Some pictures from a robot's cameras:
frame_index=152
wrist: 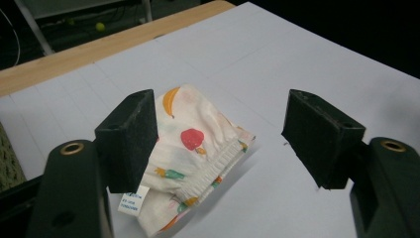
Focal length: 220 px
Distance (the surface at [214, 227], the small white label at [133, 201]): 8.0 centimetres
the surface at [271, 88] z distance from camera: 34.0 centimetres
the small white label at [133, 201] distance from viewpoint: 19.3 centimetres
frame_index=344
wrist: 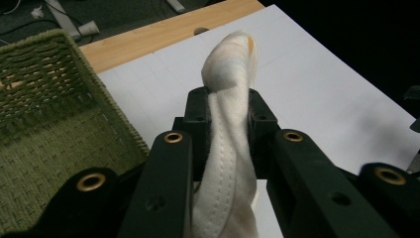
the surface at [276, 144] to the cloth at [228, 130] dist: 2.1 centimetres
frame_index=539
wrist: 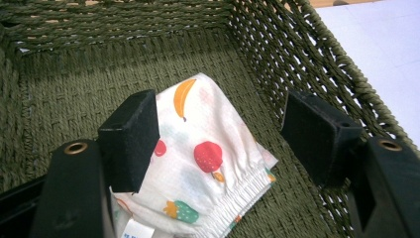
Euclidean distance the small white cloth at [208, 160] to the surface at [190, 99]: 6.6 centimetres
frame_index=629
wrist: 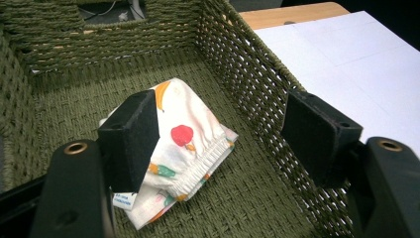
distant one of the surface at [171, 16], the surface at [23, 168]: the surface at [171, 16]
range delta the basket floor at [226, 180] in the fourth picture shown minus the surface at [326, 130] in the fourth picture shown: 17.8 centimetres
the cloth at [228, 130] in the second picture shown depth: 9.1 centimetres
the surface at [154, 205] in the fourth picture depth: 21.4 centimetres
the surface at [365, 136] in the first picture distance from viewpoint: 28.9 centimetres
